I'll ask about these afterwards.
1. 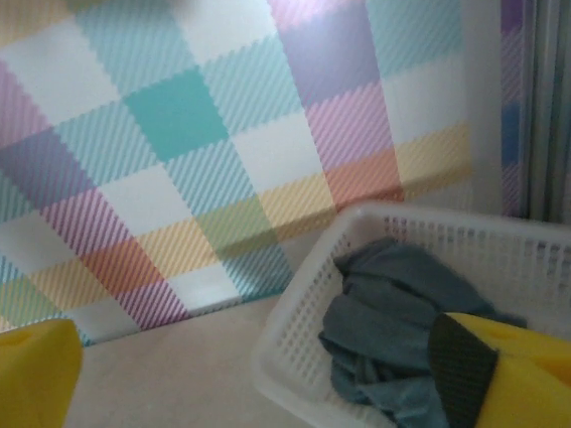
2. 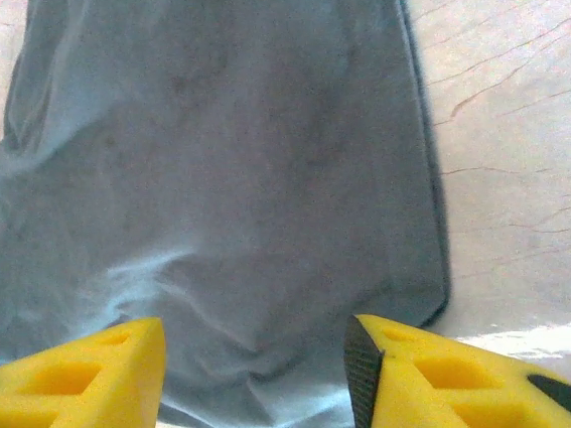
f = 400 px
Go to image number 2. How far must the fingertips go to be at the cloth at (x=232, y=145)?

138 mm.

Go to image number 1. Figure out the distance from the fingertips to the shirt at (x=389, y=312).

Roughly 347 mm.

